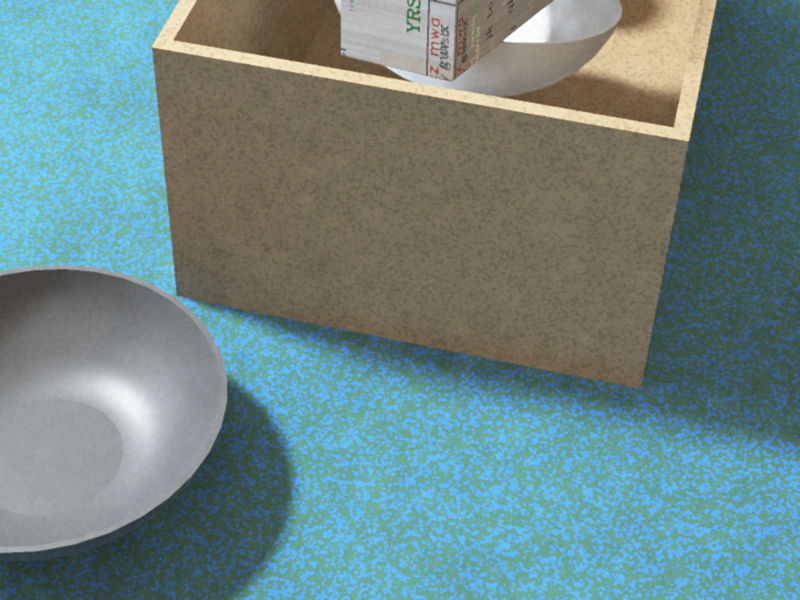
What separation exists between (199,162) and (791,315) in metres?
0.339

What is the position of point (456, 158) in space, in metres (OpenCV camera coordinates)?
(0.027, -0.068, 0.792)

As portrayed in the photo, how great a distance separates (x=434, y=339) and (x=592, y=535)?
0.479ft

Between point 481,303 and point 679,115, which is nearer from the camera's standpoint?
point 679,115

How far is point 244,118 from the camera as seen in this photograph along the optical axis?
2.652 ft

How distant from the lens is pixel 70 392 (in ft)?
2.799

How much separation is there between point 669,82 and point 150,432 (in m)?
0.428

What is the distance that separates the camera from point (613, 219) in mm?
795

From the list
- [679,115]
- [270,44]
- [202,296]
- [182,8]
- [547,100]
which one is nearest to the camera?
[679,115]

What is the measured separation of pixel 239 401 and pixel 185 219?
10.1cm

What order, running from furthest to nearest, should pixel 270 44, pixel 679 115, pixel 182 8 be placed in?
1. pixel 270 44
2. pixel 182 8
3. pixel 679 115

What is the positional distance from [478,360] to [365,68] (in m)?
0.261

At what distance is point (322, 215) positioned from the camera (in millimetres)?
841

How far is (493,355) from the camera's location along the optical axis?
0.882 m

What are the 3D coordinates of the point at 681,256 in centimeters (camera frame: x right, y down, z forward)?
(16.2, -2.5, 94.5)

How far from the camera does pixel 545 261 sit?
82.5 cm

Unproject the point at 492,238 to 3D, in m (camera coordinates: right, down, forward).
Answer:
(0.046, -0.031, 0.823)

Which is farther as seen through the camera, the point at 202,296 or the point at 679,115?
the point at 202,296

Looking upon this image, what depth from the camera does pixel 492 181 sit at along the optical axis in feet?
2.615

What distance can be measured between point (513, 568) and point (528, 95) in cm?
36.5

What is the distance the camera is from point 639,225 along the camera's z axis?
793mm

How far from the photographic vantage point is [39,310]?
0.862m
